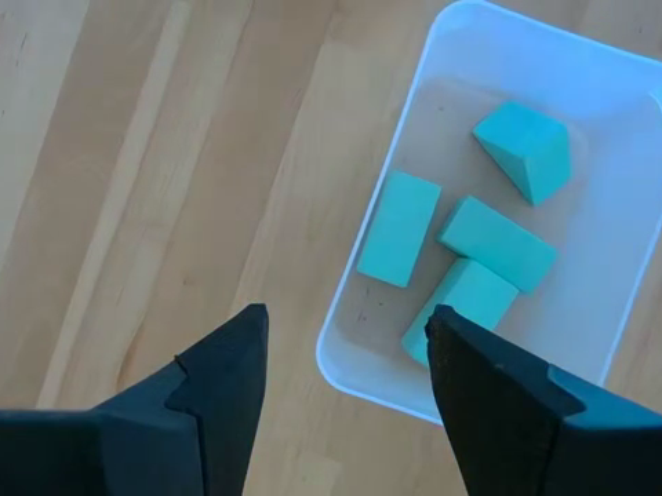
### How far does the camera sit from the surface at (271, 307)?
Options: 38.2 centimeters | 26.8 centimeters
26.8 centimeters

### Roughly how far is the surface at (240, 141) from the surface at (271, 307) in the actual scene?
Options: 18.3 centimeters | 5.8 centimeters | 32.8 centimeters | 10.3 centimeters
10.3 centimeters

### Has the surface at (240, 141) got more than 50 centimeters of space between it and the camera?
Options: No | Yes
No

